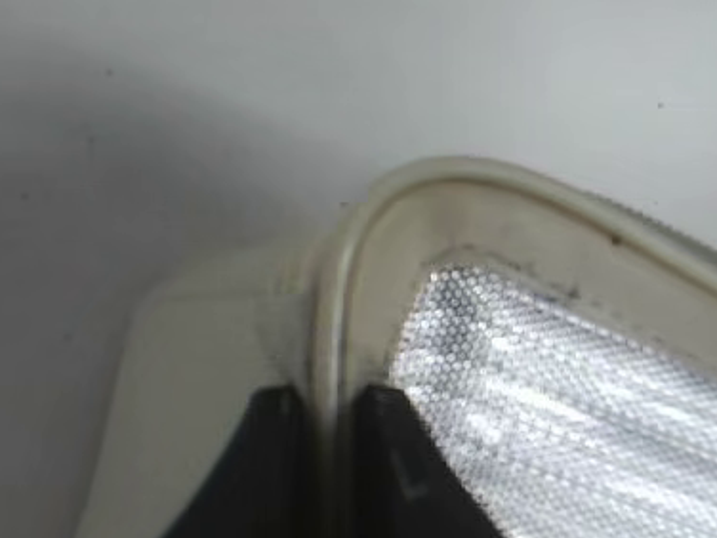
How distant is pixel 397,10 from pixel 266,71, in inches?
Looks like 2.0 in.
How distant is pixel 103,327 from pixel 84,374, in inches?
Looks like 0.5 in.
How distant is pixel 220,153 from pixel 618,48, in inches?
Looks like 5.7 in.
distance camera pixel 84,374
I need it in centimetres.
About 25.3 cm.
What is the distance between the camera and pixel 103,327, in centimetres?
Close to 25.6 cm.
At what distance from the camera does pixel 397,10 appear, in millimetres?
About 296 mm.
